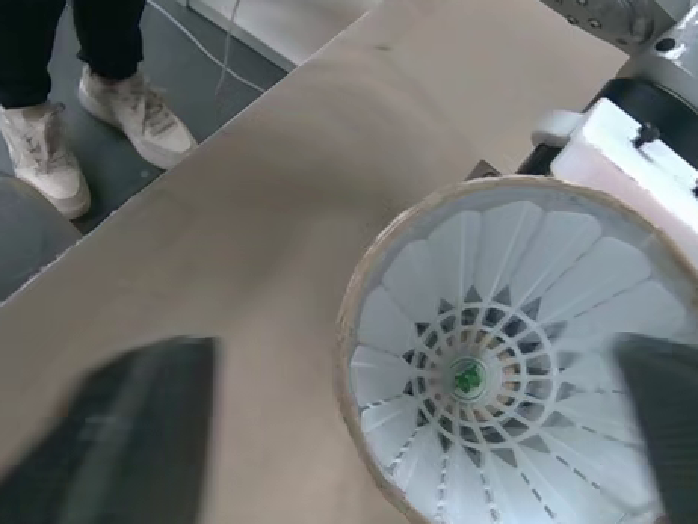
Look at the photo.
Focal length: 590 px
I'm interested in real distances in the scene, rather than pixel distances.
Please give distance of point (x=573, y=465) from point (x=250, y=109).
23.0 cm
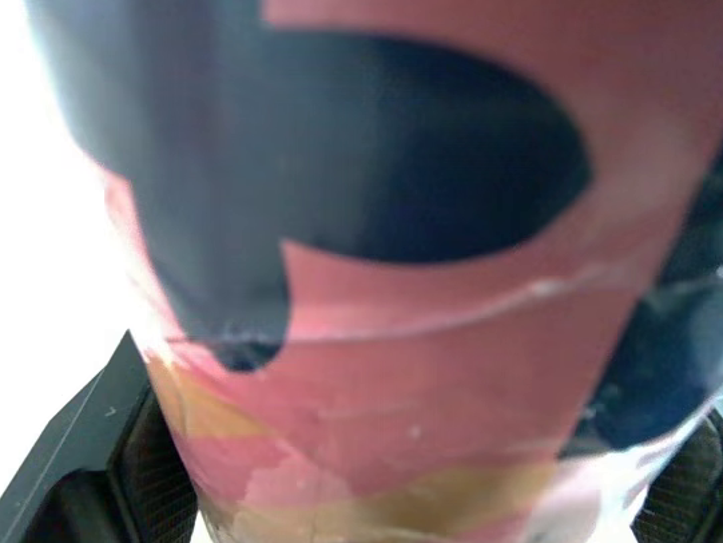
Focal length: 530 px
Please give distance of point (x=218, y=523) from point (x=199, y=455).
1.4 cm
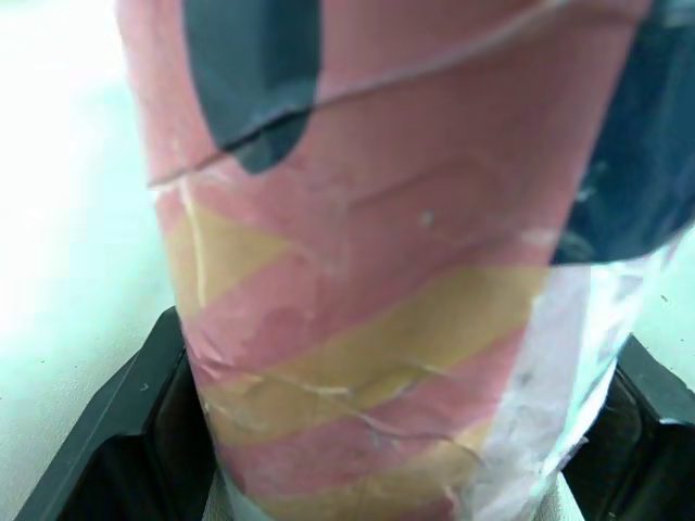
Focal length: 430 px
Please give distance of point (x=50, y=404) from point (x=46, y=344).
1.6 cm
